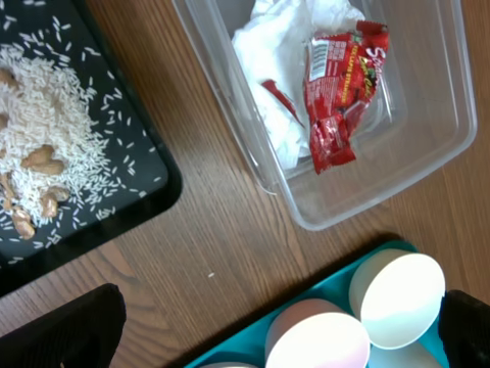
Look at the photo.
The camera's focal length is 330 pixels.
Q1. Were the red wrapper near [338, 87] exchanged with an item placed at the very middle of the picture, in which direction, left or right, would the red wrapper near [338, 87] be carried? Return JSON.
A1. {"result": "left"}

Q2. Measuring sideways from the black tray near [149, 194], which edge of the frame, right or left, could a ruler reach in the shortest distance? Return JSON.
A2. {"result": "left"}

